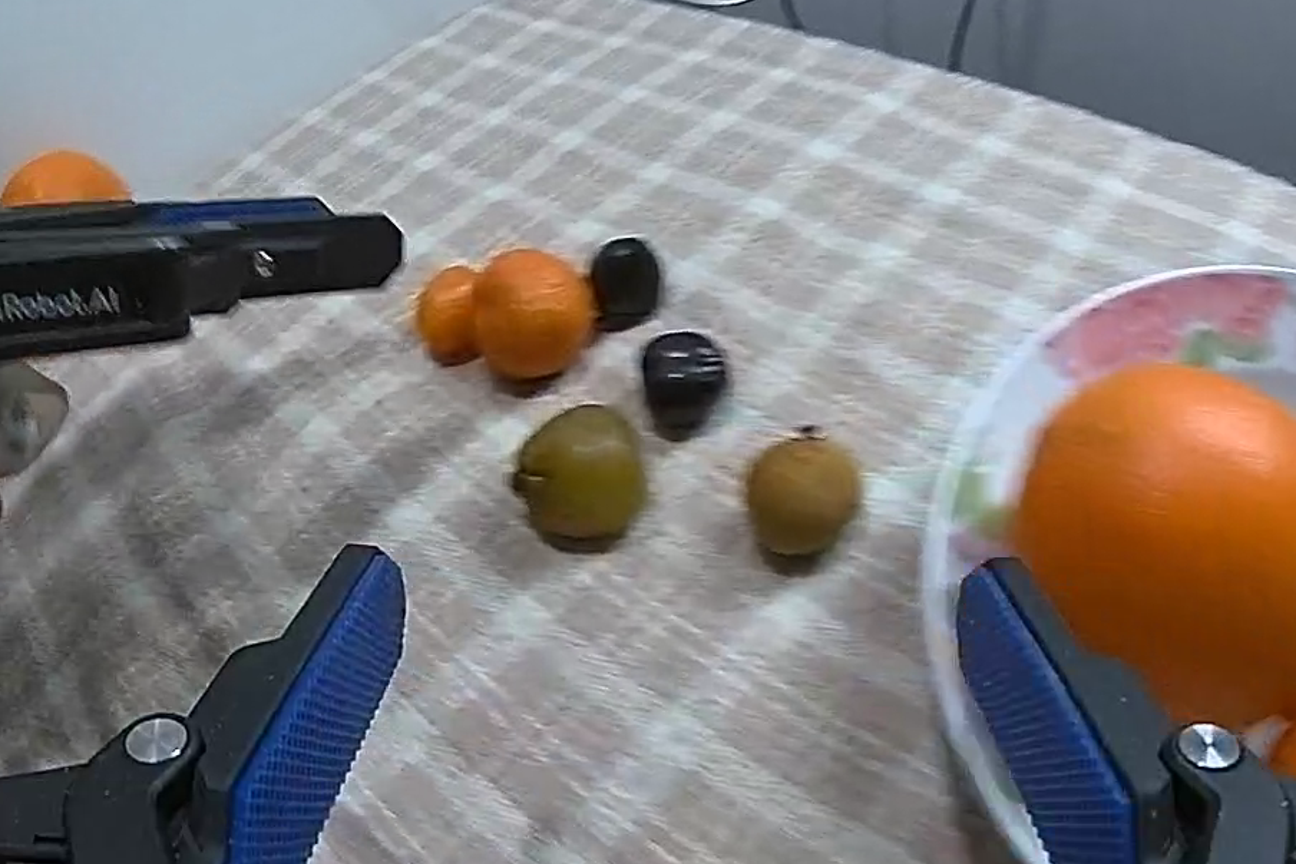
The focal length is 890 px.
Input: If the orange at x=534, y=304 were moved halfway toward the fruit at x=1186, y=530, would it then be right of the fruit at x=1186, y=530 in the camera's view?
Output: No
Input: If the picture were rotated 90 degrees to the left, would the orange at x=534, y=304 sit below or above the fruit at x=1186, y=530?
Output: Below
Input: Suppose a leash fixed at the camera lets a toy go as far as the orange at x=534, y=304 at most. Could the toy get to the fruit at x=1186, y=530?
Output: Yes
